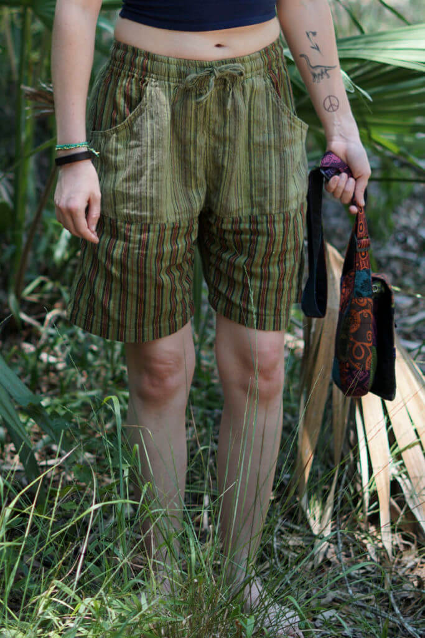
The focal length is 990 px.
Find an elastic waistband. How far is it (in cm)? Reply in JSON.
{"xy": [187, 65], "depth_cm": 178.5}
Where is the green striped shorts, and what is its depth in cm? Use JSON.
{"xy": [192, 192], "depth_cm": 186.8}
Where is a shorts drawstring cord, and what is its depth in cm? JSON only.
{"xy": [213, 75], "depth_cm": 176.7}
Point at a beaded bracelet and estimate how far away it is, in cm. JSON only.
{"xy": [76, 147], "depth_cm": 176.0}
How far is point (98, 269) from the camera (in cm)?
187.2
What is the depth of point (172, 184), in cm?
184.6
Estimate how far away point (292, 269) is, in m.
1.947
